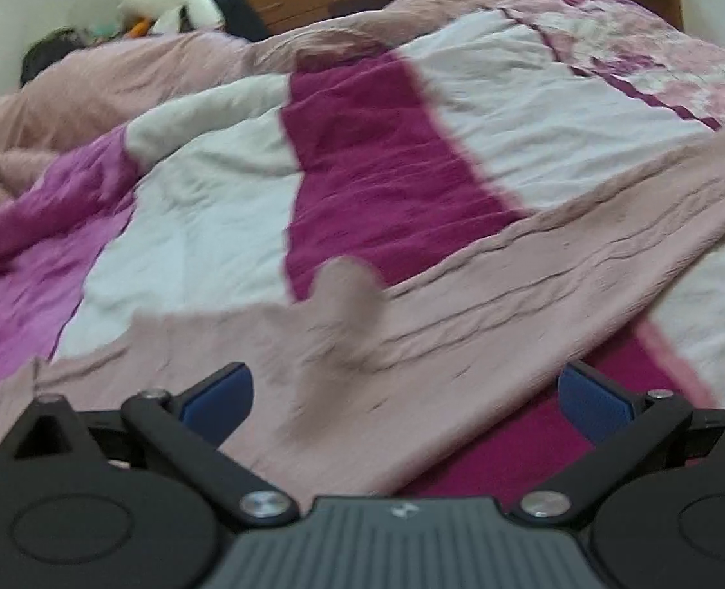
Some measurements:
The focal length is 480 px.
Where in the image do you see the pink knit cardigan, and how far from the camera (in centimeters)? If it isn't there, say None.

(335, 369), 26.0 cm

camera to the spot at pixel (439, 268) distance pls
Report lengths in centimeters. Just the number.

30.9

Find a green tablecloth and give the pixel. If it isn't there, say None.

None

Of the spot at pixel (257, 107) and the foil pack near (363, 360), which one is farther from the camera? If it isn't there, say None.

None

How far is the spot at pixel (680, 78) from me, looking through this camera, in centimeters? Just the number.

40.1

